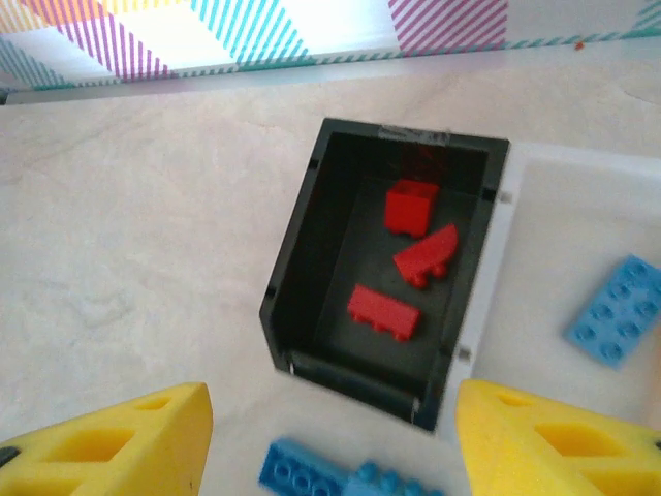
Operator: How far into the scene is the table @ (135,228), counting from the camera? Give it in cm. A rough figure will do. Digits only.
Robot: 42
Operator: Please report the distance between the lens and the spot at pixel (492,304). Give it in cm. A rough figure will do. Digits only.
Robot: 28
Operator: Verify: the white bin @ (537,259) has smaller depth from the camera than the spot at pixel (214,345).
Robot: yes
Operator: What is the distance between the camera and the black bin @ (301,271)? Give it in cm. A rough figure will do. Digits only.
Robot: 28
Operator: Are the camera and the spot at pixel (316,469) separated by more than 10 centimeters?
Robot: yes
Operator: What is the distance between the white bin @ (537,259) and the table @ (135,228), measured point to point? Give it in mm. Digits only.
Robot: 374
